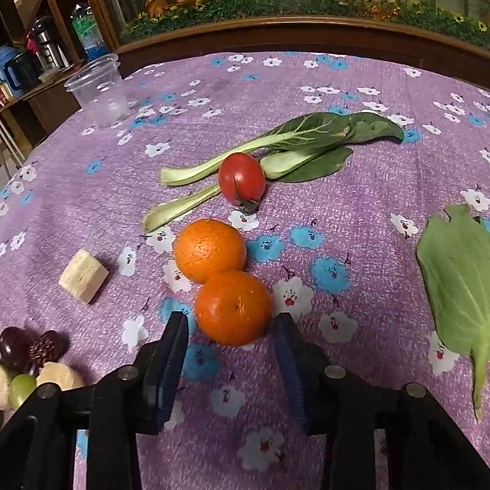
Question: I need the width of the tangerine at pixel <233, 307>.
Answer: 33 mm

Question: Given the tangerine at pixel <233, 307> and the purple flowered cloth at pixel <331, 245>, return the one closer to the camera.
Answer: the tangerine

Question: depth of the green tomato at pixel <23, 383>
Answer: 111 mm

